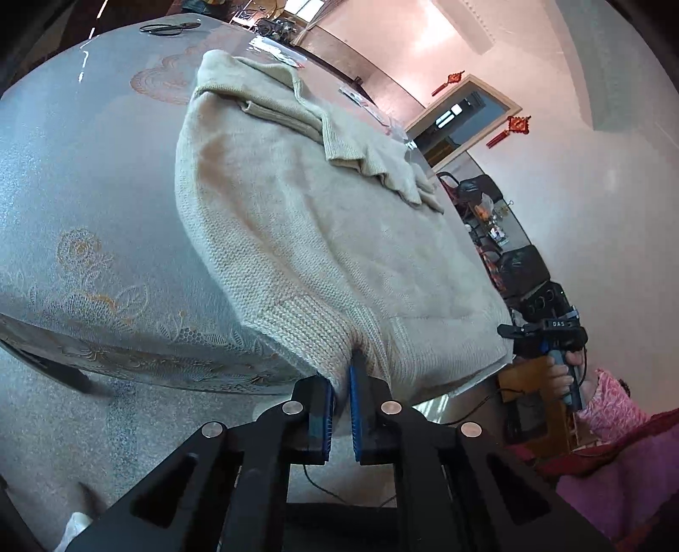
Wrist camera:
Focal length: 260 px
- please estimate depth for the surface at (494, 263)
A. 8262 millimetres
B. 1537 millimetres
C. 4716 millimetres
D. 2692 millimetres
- D
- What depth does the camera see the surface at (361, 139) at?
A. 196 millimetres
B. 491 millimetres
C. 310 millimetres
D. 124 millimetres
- C
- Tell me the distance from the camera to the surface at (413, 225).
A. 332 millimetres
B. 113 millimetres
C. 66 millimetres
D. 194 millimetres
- A
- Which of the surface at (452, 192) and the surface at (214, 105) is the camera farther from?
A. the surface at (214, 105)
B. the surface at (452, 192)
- B
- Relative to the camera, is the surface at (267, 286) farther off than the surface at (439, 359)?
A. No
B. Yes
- A
